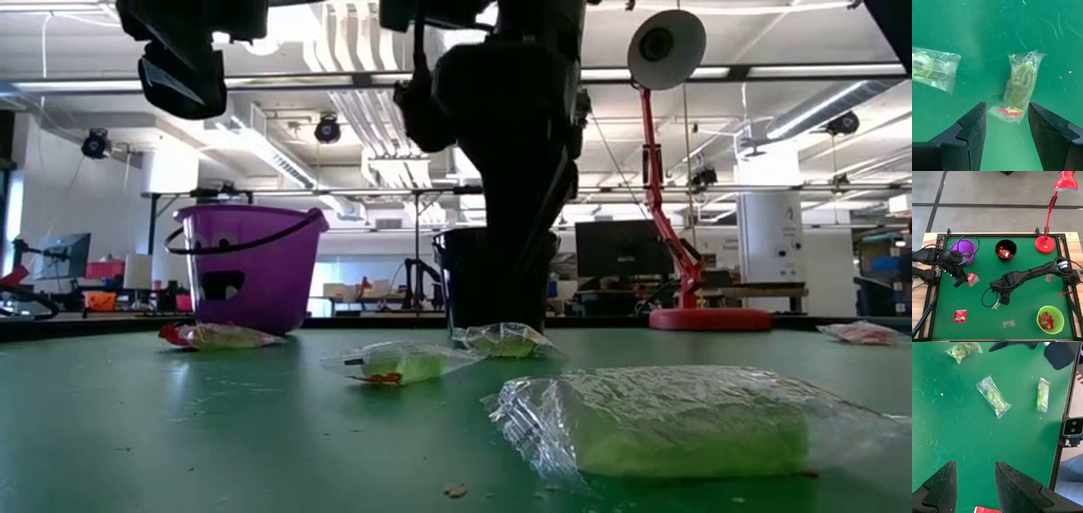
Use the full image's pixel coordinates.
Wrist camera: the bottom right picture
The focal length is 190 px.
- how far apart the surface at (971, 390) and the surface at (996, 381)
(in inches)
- 2.5 in
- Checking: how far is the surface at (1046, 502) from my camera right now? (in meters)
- 0.065 m
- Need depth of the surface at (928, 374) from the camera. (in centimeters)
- 29.0 cm
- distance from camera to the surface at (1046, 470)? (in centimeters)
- 44.1 cm
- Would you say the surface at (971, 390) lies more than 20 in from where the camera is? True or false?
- False
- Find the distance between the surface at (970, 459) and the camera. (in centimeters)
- 32.2 cm
